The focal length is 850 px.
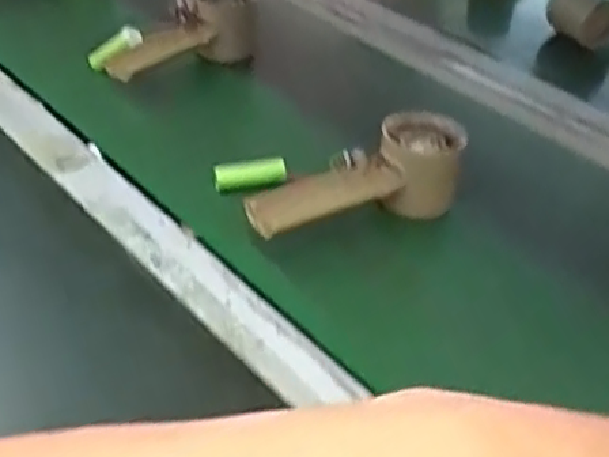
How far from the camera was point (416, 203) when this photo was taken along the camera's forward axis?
0.576 metres

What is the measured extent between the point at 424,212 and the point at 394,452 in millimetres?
369

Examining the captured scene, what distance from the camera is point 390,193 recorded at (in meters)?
0.561

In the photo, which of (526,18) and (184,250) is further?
(526,18)

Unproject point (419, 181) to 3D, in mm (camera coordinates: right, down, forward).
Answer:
(77, -32, 567)

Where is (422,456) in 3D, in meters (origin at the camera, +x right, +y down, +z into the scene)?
(0.032, 0.061, 0.228)

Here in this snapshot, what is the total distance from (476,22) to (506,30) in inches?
1.61

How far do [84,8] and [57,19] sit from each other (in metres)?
0.033

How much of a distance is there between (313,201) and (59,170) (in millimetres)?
194

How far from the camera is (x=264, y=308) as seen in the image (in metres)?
0.494

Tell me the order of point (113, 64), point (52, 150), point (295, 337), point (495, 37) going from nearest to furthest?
point (295, 337) → point (52, 150) → point (113, 64) → point (495, 37)

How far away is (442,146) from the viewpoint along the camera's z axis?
575 millimetres

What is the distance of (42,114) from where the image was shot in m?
0.657

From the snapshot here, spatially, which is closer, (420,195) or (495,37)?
(420,195)

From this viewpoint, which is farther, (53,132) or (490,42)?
(490,42)

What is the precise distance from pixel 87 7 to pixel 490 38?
473mm

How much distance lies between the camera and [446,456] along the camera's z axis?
23.1 cm

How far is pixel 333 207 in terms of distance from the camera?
0.545 m

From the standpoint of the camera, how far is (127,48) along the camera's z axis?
73.9 centimetres

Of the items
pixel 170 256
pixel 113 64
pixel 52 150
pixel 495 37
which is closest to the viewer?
pixel 170 256

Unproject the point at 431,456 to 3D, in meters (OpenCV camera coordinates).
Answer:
(0.034, 0.062, 0.229)

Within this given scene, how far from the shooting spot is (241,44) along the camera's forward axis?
0.790m

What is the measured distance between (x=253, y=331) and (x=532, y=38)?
698 mm
